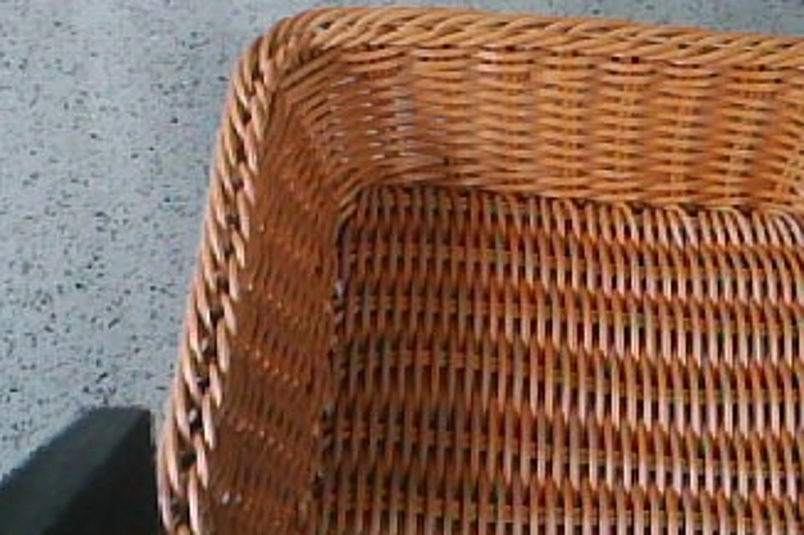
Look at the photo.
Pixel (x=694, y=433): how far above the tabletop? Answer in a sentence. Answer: It's 1.5 centimeters up.
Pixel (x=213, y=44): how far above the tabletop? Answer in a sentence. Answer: It's 0.0 centimeters up.
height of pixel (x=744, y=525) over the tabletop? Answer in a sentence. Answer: It's 1.7 centimeters up.
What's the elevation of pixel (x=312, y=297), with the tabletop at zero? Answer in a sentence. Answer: Its height is 2.4 centimeters.
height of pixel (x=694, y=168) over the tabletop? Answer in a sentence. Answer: It's 2.7 centimeters up.
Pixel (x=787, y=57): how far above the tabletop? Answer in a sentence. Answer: It's 6.9 centimeters up.
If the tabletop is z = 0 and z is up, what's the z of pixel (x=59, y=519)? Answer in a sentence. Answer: It's 27.1 centimeters up.
